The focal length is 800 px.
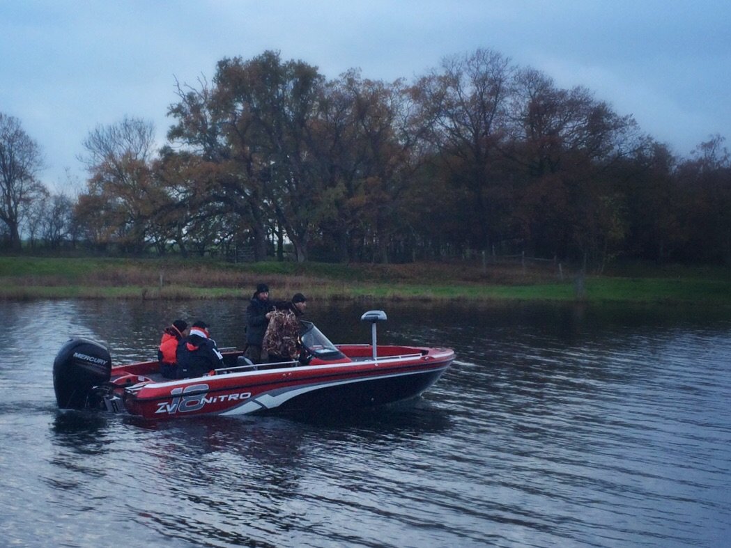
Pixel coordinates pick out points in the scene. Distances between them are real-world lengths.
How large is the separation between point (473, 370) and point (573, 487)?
823cm

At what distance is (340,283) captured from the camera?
42.1 meters

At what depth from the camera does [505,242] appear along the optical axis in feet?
193

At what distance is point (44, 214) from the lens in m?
67.4

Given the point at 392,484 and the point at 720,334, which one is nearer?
the point at 392,484

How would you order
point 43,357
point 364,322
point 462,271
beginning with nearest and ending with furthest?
point 43,357, point 364,322, point 462,271

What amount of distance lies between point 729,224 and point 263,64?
3364 cm

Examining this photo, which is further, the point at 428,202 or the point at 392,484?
the point at 428,202

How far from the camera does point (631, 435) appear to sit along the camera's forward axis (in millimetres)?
11648

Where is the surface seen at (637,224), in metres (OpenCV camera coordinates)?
(19.48, -3.55, 57.53)

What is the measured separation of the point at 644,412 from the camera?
43.7 ft

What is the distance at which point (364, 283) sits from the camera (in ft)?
145

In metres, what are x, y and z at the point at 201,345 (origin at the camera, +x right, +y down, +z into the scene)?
(-2.53, 1.11, 12.40)

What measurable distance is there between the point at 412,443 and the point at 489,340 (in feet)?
38.7

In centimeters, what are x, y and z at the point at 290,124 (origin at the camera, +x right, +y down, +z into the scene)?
(-482, -955, 5138)

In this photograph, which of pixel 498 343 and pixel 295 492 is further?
pixel 498 343

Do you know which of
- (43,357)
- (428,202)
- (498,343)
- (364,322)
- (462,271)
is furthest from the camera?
(428,202)

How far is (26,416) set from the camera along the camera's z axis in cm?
1197

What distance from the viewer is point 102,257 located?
2007 inches

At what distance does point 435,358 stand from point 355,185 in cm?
4061

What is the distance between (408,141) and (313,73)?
25.1 ft

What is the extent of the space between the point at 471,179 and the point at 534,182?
15.8 feet

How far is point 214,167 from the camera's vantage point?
157ft
